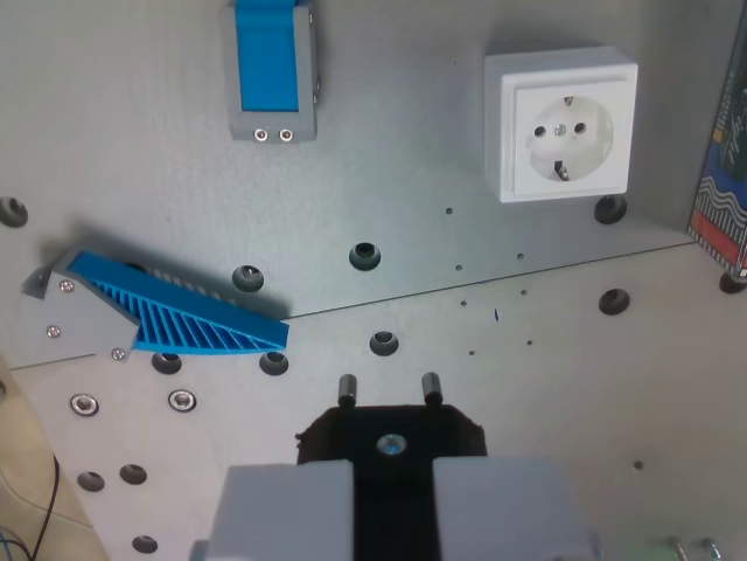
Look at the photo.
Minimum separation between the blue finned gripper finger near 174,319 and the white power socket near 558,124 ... 145 millimeters
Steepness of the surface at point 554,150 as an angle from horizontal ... 8 degrees
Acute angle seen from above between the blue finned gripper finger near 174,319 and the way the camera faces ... 65 degrees
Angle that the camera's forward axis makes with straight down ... 28 degrees
